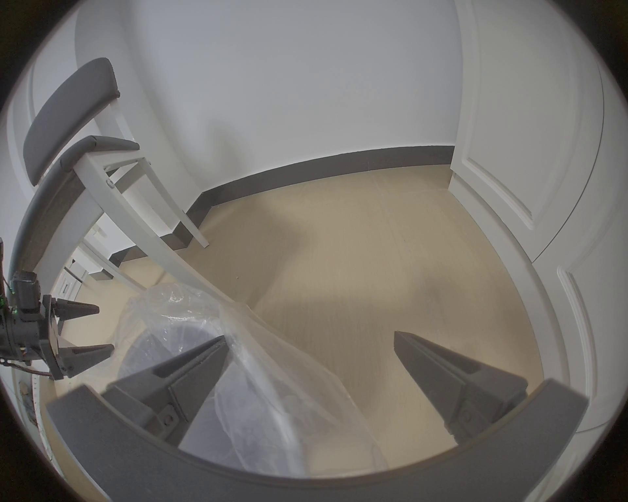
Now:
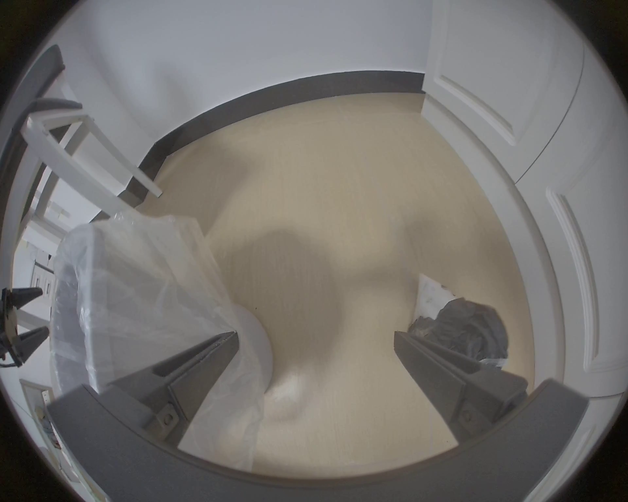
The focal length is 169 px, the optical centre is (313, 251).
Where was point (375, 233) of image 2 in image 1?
[413, 313]
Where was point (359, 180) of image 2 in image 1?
[399, 263]
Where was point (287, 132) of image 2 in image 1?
[332, 207]
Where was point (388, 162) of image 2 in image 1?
[422, 244]
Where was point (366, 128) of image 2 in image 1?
[402, 208]
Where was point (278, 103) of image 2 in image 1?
[320, 174]
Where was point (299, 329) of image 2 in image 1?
[347, 395]
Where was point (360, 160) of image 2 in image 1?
[399, 242]
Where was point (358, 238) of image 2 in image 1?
[400, 318]
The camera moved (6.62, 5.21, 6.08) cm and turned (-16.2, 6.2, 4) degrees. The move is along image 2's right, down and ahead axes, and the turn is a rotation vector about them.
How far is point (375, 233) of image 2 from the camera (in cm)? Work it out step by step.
In image 1: (413, 313)
Lens distortion: too large to triangulate
Estimated depth ≈ 28.0 cm
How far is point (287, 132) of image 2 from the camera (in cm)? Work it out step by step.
In image 1: (332, 207)
Lens distortion: too large to triangulate
Estimated depth ≈ 44.2 cm
